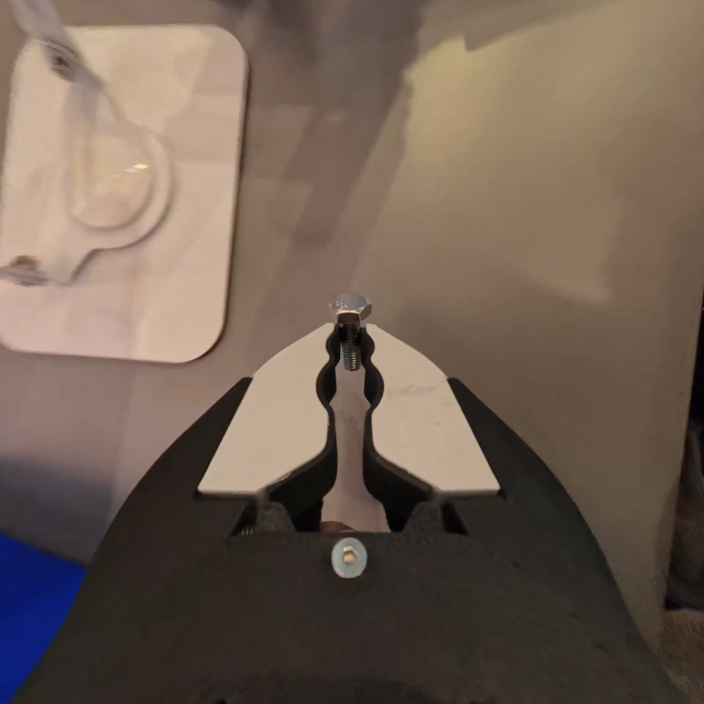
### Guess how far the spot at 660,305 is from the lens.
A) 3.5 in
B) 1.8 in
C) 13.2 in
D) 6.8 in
D) 6.8 in

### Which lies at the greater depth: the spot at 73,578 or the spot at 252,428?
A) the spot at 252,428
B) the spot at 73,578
B) the spot at 73,578

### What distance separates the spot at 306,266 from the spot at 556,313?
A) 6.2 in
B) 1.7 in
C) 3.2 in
A) 6.2 in

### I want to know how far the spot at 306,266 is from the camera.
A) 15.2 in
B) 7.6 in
B) 7.6 in

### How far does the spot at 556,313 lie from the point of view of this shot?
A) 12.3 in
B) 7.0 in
B) 7.0 in

